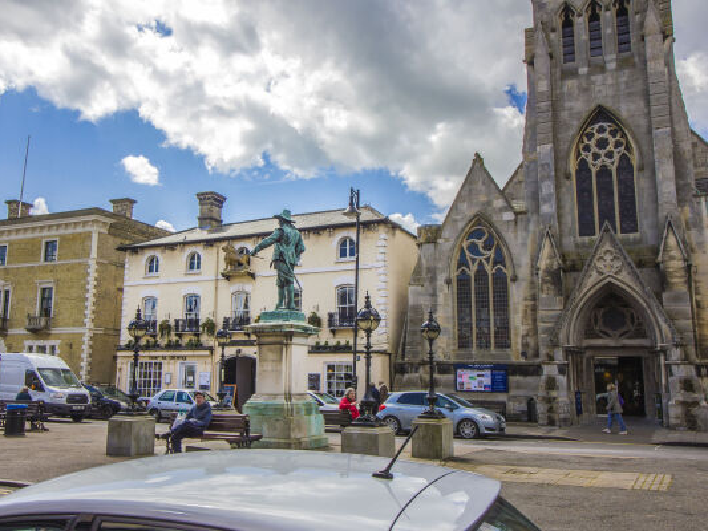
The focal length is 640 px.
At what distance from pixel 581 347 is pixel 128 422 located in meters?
18.4

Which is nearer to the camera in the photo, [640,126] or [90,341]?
[640,126]

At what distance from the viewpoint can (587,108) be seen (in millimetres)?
27397

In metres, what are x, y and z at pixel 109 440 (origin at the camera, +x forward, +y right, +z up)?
(13.27, -5.18, -3.71)

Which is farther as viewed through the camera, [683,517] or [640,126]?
[640,126]

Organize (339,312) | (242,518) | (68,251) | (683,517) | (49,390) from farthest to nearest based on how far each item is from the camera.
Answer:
(68,251)
(339,312)
(49,390)
(683,517)
(242,518)

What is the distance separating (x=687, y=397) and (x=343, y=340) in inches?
566

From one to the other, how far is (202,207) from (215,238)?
506cm

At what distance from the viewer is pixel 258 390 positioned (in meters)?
13.5

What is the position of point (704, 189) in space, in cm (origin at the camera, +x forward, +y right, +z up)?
(2658, 1426, 311)

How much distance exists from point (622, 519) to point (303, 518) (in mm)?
7676

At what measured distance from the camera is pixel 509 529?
2443mm

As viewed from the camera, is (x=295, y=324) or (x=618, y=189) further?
(x=618, y=189)

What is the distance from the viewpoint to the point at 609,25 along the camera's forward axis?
2763 centimetres

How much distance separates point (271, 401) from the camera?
1320cm

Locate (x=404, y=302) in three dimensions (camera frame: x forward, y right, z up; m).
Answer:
(32.43, 2.55, -1.86)

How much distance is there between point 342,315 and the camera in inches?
1213

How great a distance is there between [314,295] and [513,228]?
10.2 meters

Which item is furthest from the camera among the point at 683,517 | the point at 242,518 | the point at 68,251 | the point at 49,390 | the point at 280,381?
the point at 68,251

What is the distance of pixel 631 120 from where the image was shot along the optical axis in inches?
1053

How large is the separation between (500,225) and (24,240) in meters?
29.2

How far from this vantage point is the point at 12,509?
2.33m

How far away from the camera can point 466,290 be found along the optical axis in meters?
28.2
